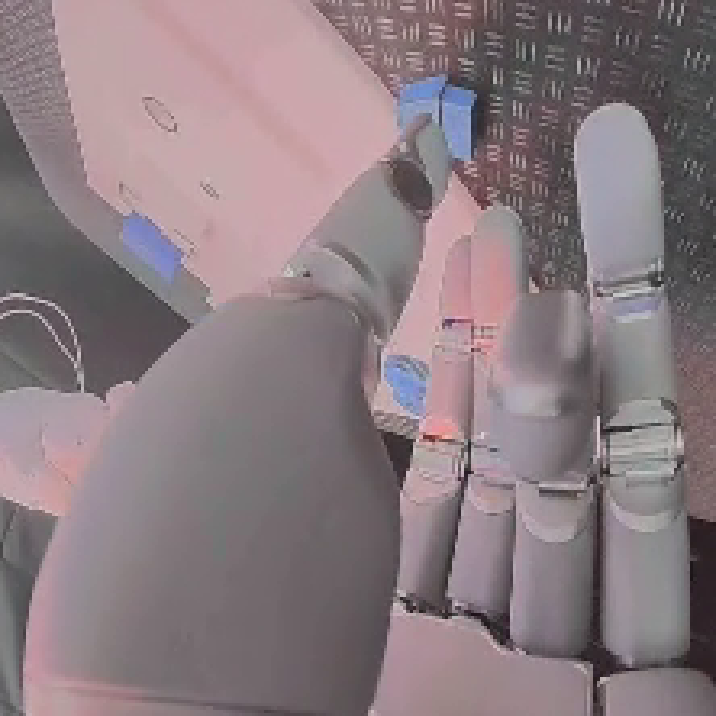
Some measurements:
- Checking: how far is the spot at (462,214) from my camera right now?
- about 16.5 centimeters
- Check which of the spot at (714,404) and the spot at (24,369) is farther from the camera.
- the spot at (24,369)
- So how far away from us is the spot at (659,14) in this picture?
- about 7.4 centimeters
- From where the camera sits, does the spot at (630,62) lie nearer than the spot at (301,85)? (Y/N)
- Y
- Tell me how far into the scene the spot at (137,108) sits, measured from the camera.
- about 22.1 centimeters
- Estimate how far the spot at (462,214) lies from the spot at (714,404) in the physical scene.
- about 13.9 centimeters
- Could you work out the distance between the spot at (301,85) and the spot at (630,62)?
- about 11.2 centimeters
